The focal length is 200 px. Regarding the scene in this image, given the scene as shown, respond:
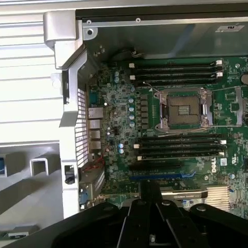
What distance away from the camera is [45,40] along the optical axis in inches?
8.57

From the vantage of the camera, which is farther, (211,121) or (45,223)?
(45,223)

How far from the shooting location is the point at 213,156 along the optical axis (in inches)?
13.92

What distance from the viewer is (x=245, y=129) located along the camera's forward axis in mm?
351

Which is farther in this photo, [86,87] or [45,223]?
[45,223]

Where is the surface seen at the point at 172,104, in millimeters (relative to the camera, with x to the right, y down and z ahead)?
(86, -34, 353)

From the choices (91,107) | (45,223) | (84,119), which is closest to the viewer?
(84,119)

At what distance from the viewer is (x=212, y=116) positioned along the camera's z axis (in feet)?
1.153

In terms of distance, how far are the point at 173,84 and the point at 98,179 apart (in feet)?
0.666

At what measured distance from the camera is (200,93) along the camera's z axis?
0.352 meters

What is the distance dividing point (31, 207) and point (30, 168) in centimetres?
9.0

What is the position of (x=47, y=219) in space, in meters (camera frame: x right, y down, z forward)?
(-0.140, 0.176, 0.377)

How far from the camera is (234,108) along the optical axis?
0.351 meters

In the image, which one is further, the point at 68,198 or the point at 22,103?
the point at 22,103

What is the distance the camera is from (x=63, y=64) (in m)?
0.215

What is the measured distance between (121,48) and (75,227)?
26.7 cm

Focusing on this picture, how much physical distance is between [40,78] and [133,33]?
0.723 ft

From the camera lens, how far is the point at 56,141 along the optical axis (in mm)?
382

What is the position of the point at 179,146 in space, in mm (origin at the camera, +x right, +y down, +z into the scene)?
(96, 39, 349)

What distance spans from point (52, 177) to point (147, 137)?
19.0 cm

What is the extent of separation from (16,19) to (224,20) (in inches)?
14.27

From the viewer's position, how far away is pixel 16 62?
384 millimetres

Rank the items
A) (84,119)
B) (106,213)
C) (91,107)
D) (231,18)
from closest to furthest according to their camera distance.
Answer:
(106,213), (231,18), (84,119), (91,107)
